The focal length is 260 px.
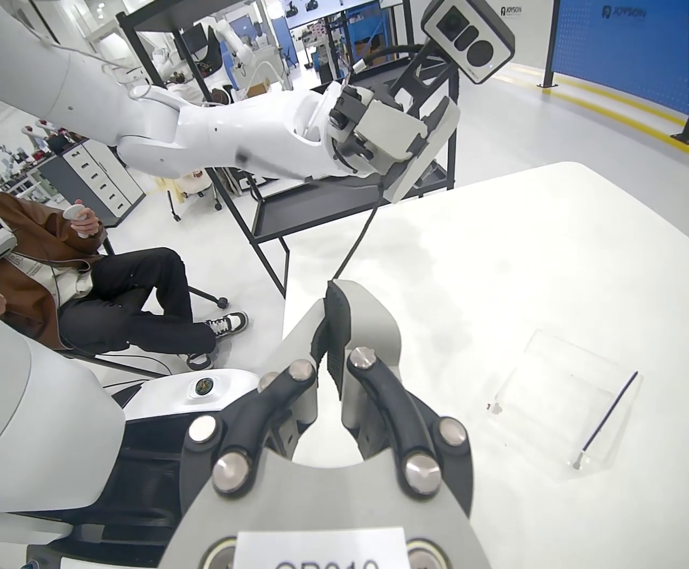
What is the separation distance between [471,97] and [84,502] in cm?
303.4

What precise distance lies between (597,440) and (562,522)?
0.077 meters

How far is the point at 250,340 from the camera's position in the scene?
1.037 meters

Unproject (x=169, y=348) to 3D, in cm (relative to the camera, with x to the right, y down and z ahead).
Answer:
(-52.5, 23.9, 80.7)

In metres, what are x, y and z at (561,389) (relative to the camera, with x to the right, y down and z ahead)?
(0.225, 0.117, 0.245)

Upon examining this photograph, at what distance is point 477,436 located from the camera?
0.242 m

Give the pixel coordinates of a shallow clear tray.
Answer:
(549,377)

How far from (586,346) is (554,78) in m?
2.608

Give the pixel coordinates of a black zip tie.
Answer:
(360,234)

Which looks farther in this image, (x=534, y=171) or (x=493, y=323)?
(x=534, y=171)

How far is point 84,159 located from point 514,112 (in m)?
3.232

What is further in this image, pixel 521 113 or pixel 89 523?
pixel 521 113

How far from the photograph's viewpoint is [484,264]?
1.232ft

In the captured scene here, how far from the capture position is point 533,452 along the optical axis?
8.62 inches

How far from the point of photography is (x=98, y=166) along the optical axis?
201.0 centimetres

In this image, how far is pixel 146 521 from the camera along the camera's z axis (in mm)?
488

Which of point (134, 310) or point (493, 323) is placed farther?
point (134, 310)

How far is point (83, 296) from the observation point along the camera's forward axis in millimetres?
798

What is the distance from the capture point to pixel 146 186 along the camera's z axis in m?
2.504
